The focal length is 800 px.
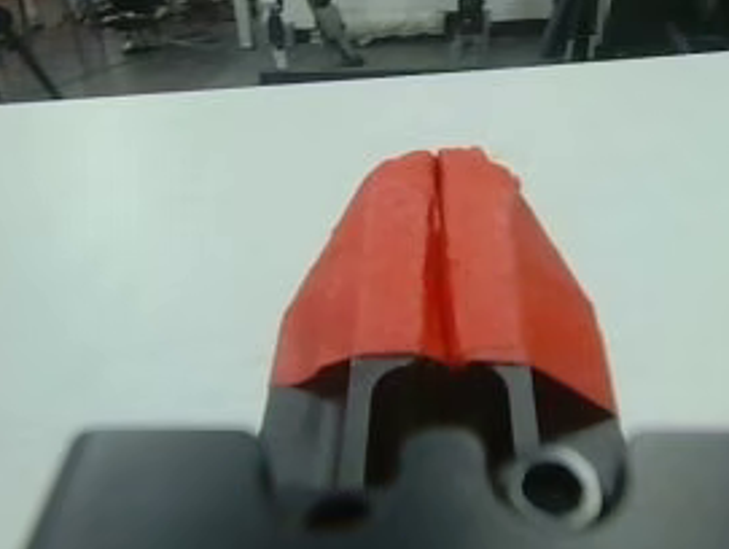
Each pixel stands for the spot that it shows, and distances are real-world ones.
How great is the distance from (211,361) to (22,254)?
0.531 ft

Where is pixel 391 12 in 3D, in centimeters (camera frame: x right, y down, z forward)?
(10.5, -101.2, 306.2)

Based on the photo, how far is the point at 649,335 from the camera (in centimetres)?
30.6

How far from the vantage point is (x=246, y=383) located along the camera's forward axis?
1.003ft

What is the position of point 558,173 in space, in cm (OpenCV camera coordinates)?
(11.2, -5.9, 45.6)

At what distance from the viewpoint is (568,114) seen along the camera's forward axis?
0.548 m

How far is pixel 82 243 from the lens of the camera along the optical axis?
431 millimetres

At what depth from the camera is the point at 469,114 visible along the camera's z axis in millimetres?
566

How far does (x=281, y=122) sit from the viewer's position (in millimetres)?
588

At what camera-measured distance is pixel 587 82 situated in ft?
2.014

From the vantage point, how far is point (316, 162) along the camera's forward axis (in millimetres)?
509

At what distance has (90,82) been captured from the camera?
2.945m

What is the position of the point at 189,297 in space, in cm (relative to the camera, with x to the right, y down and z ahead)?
(-7.8, 1.0, 36.8)
